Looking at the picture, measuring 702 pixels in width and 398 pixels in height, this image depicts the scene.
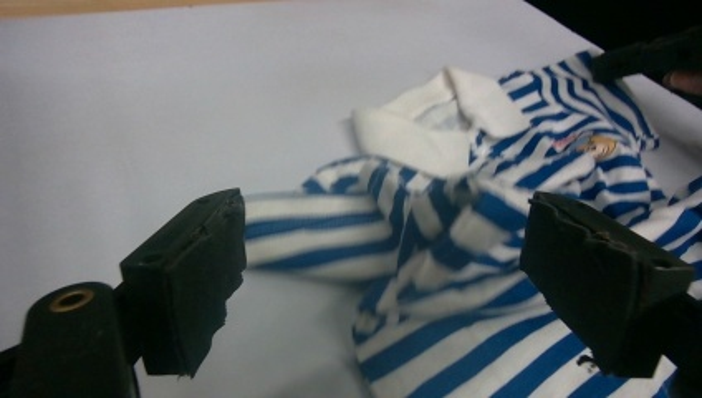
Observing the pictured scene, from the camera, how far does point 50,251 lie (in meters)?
0.157

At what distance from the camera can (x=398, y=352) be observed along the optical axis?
149mm

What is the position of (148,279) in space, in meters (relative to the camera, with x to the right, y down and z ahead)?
(-0.036, 0.014, 0.064)

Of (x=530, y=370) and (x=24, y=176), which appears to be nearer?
(x=530, y=370)

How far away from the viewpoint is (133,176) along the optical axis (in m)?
0.190

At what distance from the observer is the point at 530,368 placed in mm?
150

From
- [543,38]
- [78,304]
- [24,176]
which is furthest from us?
[543,38]

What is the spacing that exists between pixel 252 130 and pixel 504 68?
0.816ft

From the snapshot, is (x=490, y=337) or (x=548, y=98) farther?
(x=548, y=98)

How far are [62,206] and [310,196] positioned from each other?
0.119 metres

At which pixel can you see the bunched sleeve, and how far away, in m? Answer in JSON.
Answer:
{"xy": [331, 231], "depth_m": 0.180}

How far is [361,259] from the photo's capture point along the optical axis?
17.5cm

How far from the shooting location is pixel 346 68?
29.0 cm

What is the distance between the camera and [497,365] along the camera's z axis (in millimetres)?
147

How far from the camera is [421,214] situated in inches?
6.32

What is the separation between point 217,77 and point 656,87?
16.63 inches

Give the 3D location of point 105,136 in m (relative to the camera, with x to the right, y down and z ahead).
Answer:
(-0.140, -0.036, 0.203)

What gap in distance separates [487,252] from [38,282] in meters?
0.185
